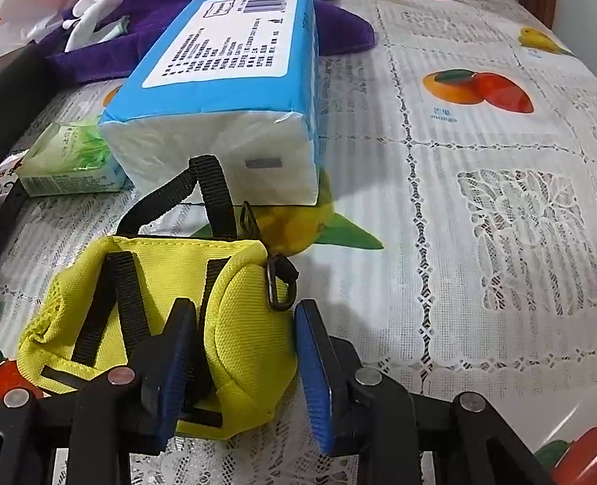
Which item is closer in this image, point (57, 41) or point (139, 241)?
point (139, 241)

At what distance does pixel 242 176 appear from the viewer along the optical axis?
5.76 inches

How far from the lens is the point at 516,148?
0.563ft

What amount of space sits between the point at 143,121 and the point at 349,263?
3.93 inches

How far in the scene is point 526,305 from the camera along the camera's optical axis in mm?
121

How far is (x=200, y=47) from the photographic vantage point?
0.479 ft

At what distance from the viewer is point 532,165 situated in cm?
16.3

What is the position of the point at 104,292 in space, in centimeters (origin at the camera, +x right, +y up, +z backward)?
(-7.0, -1.9, -11.4)

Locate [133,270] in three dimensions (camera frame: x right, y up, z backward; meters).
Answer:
(-0.059, -0.011, -0.118)

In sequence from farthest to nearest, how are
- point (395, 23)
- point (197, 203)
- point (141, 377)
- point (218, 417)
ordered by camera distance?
point (395, 23) → point (197, 203) → point (218, 417) → point (141, 377)

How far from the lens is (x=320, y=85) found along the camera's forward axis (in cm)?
21.8

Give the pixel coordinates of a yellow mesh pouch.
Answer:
(250, 336)

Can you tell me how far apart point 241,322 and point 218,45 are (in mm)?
127

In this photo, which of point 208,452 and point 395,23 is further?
point 395,23

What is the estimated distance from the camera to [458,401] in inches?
2.78

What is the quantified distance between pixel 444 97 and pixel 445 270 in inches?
5.10

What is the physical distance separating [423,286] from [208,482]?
105mm

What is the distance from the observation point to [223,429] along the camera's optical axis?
0.312 feet
